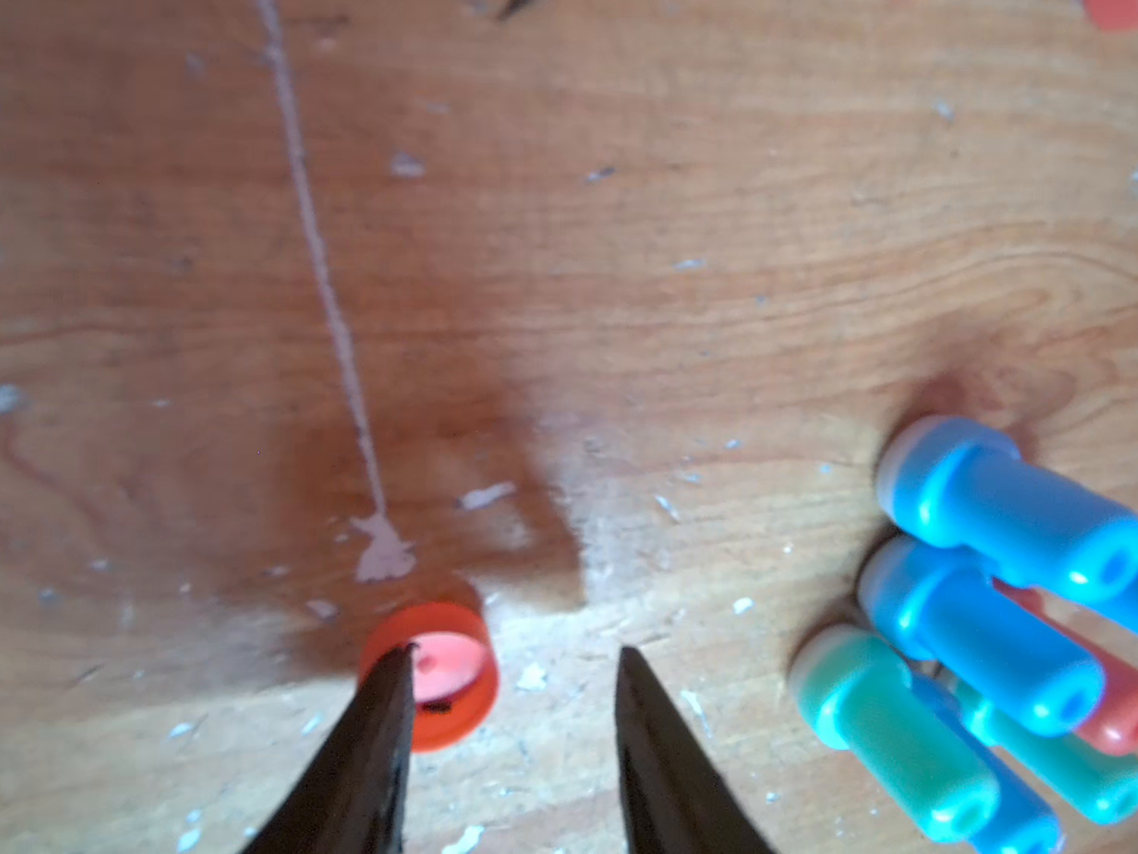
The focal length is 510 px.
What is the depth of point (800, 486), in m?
0.111
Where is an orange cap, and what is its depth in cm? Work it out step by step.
Location: (456, 669)
Opposite edges: (393, 614), (478, 725)
Apparent size = √((478 − 393)² + (725 − 614)²) = 140 px
True size ≈ 2.8 cm
Distance = focal length × true size ÷ apparent size = 510 × 2.8 ÷ 140 = 10.2 cm
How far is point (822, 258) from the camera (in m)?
0.095
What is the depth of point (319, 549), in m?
0.087
